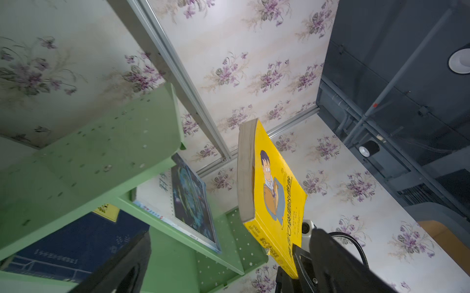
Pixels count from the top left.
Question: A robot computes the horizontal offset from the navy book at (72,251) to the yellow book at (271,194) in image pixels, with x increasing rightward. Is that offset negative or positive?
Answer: Positive

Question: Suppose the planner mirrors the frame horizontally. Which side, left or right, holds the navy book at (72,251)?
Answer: Right

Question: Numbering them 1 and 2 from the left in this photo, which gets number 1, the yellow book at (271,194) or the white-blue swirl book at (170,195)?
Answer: The white-blue swirl book

